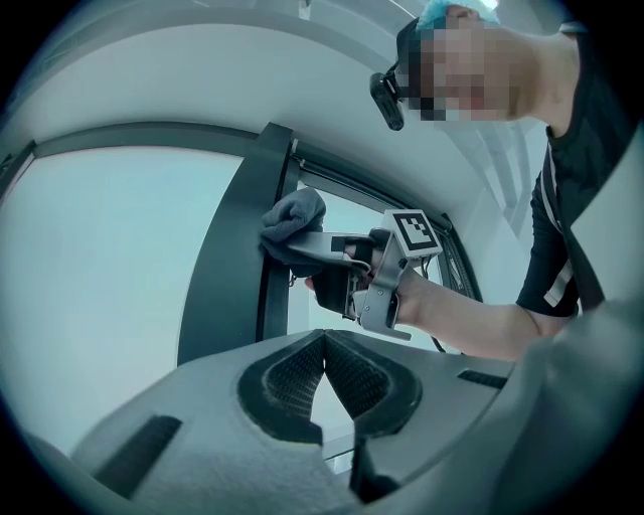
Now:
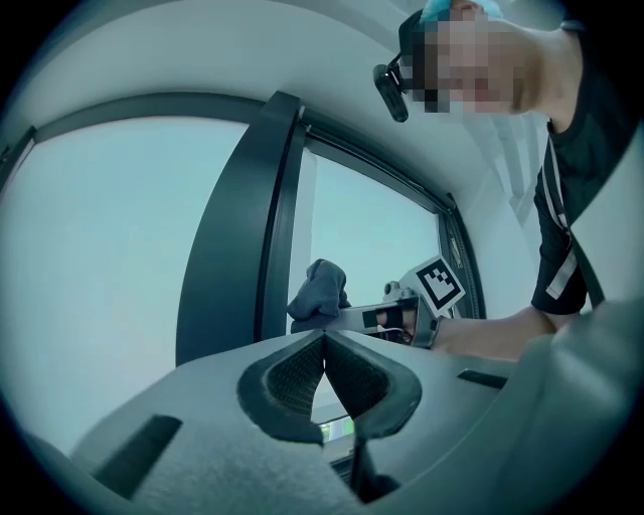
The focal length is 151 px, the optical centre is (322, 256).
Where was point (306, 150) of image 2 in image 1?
[300, 183]
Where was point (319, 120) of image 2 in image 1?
[312, 153]
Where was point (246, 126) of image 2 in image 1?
[241, 159]
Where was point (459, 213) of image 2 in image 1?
[456, 233]
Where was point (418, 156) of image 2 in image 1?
[411, 181]
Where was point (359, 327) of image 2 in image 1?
hidden
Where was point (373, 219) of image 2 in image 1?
hidden
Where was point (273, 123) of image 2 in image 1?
[264, 160]
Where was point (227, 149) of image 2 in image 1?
[220, 184]
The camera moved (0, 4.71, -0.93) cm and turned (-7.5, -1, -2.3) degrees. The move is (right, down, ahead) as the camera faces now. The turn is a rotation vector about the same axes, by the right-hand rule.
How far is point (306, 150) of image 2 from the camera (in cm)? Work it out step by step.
In image 1: (300, 183)
Lens distortion: too large to triangulate
Depth ≈ 42.1 cm
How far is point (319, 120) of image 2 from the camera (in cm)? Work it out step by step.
In image 1: (312, 153)
Lens distortion: too large to triangulate
Depth ≈ 32.7 cm
